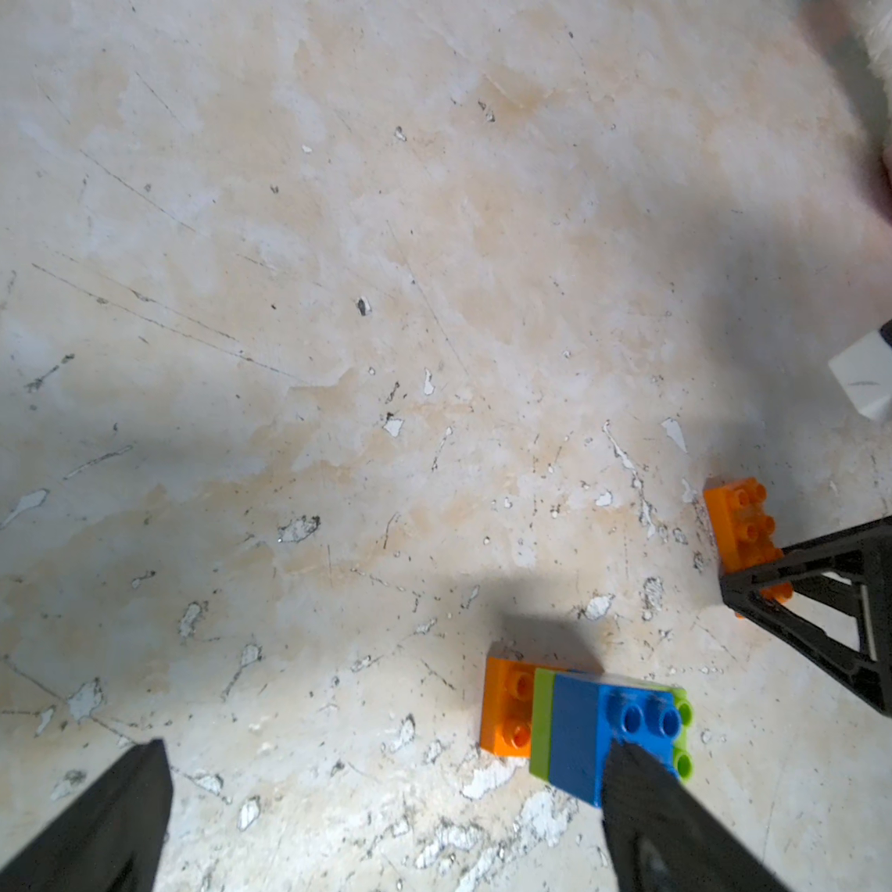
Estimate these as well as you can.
(1) Which of the blue brick @ 600,711 and the orange oblong brick @ 735,503 has the smaller distance to the fingertips?
Solution: blue brick
